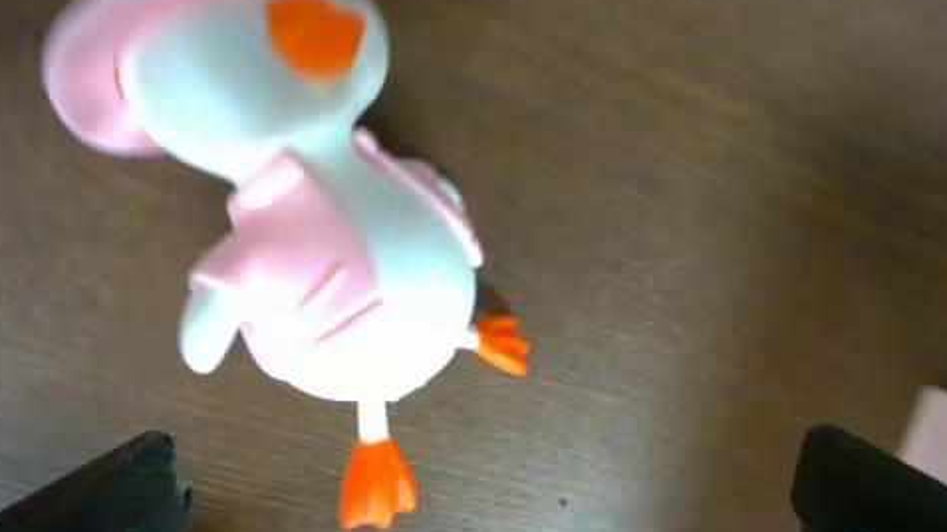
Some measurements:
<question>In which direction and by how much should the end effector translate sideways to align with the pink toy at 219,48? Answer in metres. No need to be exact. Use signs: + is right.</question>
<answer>-0.05</answer>
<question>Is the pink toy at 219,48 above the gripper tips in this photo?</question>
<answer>yes</answer>
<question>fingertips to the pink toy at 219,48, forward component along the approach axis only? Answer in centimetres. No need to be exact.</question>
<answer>5</answer>
